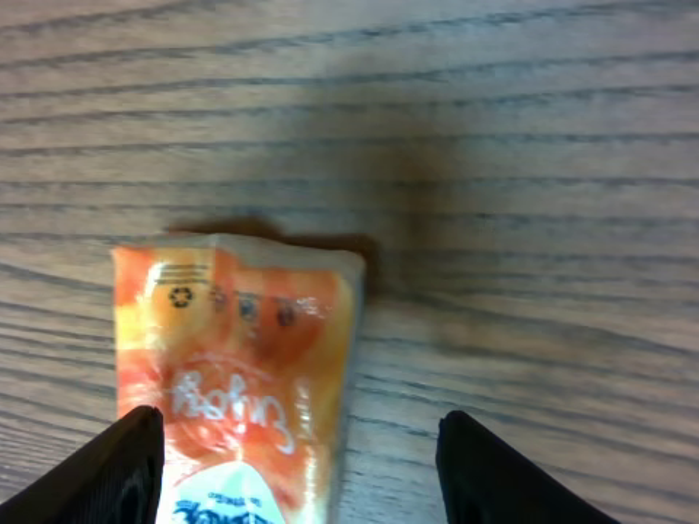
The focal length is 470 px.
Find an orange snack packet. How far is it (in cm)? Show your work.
Pixel: (239, 304)
Endpoints: (118, 379), (345, 379)
Span in pixels = 345 - 118 = 227 px
Actual span ≈ 5.0 cm
Distance from the camera = focal length * actual span / span in pixels = 470 * 5.0 / 227 = 10.4 cm
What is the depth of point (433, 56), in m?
0.100
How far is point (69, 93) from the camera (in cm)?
11.6
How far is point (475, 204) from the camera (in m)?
0.105
